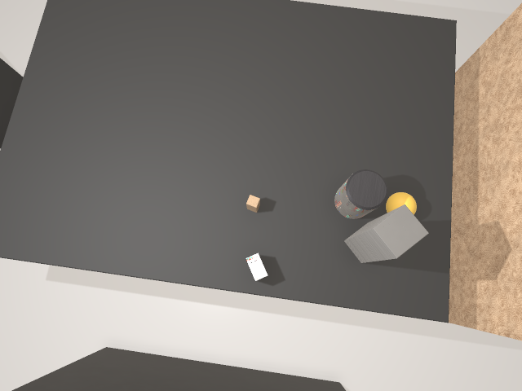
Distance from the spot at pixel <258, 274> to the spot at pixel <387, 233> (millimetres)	242
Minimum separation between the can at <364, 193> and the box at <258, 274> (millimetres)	184
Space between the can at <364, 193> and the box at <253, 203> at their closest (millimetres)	152
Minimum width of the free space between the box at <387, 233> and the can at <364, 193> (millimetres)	16
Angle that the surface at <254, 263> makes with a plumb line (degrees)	90
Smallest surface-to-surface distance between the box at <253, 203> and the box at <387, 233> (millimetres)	184
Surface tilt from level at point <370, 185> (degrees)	0
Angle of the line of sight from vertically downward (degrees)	13
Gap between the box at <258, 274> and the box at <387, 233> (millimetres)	168
